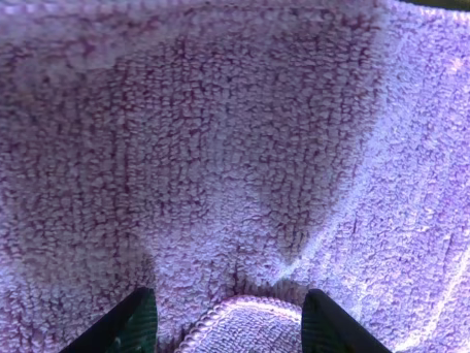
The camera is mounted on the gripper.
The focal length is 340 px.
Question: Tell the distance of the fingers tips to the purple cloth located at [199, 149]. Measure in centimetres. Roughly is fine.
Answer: 4

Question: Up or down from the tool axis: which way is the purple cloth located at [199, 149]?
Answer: up

